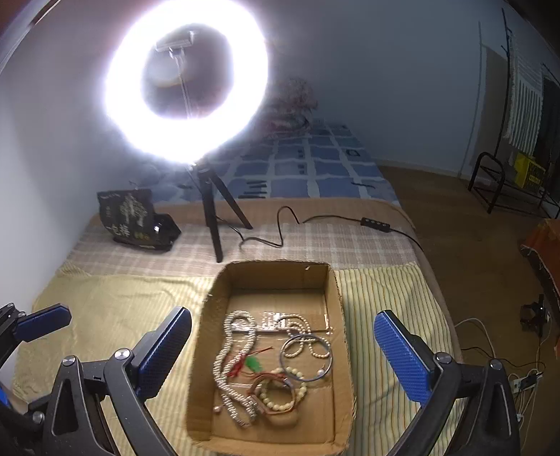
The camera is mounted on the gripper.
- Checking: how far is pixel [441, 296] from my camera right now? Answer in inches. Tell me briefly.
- Around 13.0in.
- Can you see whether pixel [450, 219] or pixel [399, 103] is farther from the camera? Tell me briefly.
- Pixel [399, 103] is further away.
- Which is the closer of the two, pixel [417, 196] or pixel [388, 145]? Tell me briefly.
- It's pixel [417, 196].
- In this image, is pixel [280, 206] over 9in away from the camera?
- Yes.
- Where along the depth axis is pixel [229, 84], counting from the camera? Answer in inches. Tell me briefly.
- 10.6in or so.
